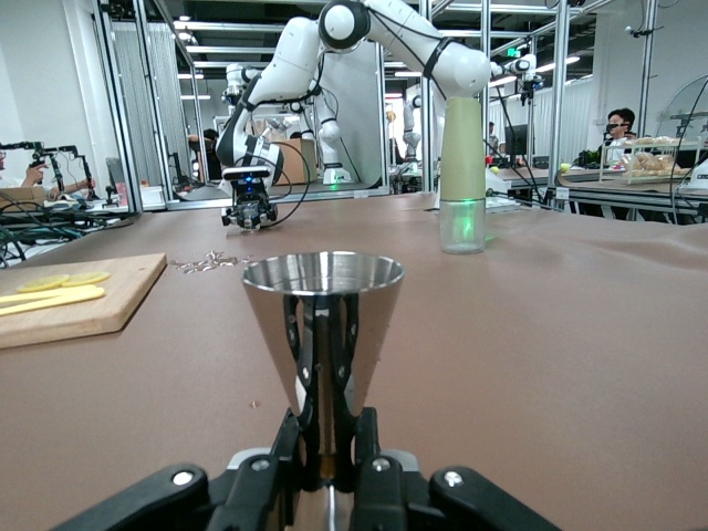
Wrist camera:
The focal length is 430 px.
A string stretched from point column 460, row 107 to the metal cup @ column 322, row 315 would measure 24 in.
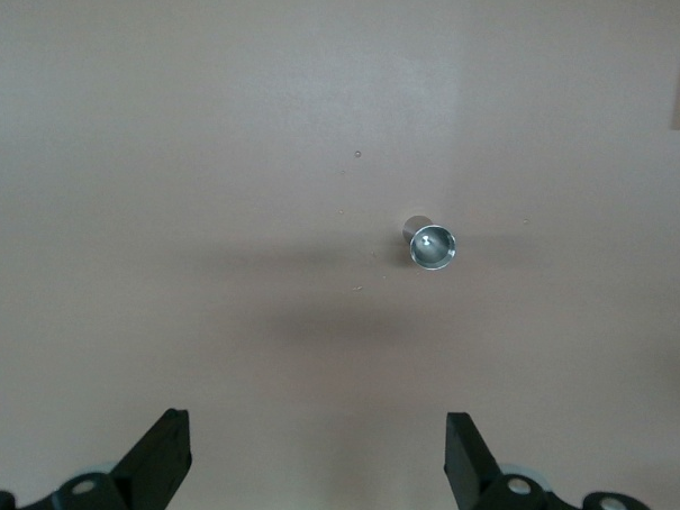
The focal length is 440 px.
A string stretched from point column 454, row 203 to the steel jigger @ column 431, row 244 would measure 4 in.
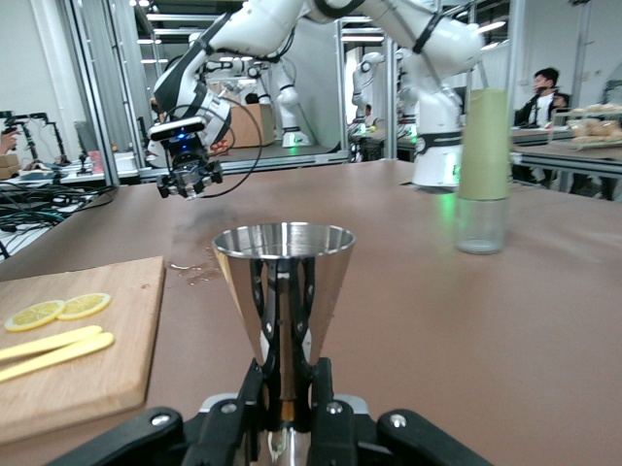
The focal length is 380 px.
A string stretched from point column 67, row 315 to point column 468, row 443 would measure 16 in.
